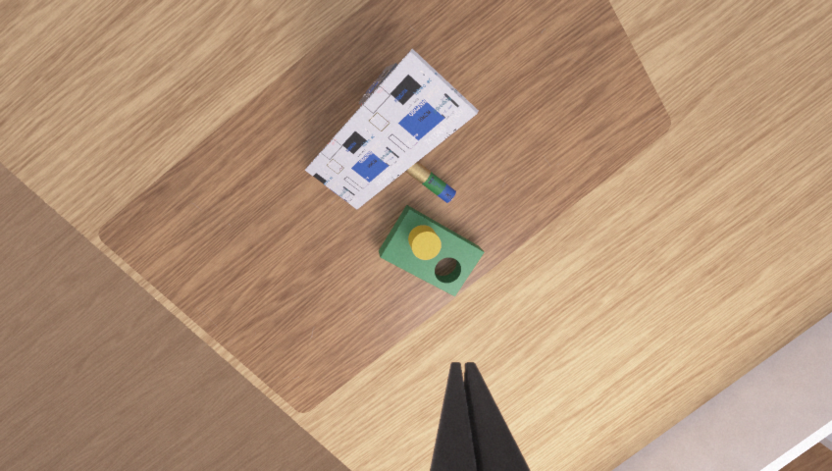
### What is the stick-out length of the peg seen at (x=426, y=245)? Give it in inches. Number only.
1.1

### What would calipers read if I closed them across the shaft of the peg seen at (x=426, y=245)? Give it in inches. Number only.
1.3

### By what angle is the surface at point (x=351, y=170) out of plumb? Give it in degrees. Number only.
46

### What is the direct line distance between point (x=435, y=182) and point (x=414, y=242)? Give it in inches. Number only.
3.0

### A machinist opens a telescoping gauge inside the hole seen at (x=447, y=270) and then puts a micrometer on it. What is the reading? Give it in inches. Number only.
1.3

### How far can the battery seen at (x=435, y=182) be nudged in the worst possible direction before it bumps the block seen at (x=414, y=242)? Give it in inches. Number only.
1.1

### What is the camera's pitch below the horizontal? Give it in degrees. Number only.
70

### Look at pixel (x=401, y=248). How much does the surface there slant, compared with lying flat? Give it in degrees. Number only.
0

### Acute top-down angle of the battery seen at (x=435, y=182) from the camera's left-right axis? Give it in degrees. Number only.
38

